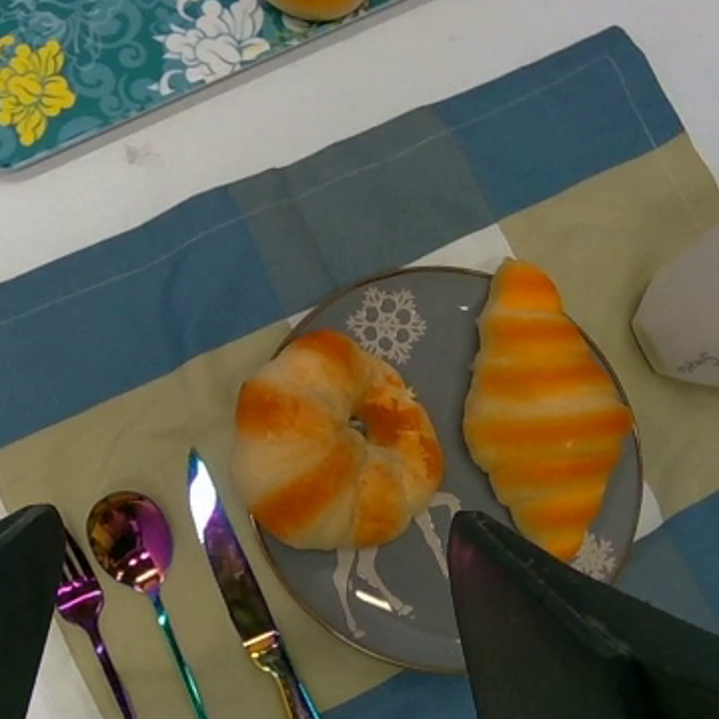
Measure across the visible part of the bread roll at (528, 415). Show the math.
Physical size ≈ 7.7 cm
Endpoints: (471, 451), (604, 369)
Apparent size = √((604 - 471)² + (451 - 369)²) = 156 px
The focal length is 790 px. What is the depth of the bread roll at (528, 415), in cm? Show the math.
Distance = focal length × physical size / apparent size = 790 × 7.7 / 156 = 39.0 cm
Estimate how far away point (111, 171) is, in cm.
43.3
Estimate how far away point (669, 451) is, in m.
0.435
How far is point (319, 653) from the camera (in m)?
0.403
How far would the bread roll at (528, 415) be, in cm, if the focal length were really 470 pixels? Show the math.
Distance = focal length × physical size / apparent size = 470 × 7.7 / 156 = 23.2 cm
